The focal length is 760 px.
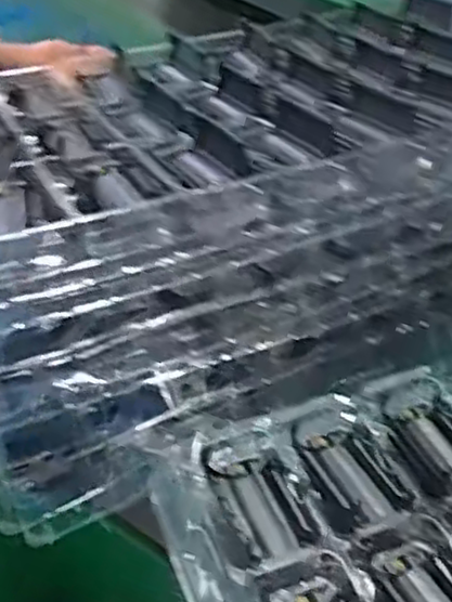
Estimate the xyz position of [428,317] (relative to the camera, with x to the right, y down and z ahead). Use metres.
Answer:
(0.155, 0.013, 0.580)

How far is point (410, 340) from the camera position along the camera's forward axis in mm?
583

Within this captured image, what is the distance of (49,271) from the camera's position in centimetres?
41.9

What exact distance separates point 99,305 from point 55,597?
0.679m

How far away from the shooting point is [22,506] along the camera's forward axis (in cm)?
51.0

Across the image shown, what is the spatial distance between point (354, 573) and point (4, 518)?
243 millimetres

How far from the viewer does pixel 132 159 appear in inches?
18.84

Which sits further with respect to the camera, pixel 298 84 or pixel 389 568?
pixel 298 84

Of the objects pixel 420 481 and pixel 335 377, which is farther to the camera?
pixel 335 377

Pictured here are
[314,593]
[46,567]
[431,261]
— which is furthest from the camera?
[46,567]

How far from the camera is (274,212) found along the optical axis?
46.2 centimetres

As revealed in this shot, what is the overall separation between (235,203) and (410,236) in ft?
0.499

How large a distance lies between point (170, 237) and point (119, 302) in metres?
0.050

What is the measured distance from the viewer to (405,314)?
569mm

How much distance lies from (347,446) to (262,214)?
0.151 m

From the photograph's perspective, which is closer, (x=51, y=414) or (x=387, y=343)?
(x=51, y=414)

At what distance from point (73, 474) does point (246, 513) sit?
5.68 inches

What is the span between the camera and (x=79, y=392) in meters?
0.489

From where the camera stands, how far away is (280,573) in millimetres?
392

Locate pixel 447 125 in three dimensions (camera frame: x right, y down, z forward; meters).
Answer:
(0.147, -0.117, 0.503)

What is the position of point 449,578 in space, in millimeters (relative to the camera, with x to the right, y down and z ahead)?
(116, 145, 392)

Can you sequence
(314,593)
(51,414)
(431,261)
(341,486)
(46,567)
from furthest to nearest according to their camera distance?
(46,567) → (431,261) → (51,414) → (341,486) → (314,593)

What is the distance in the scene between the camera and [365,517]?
16.53 inches
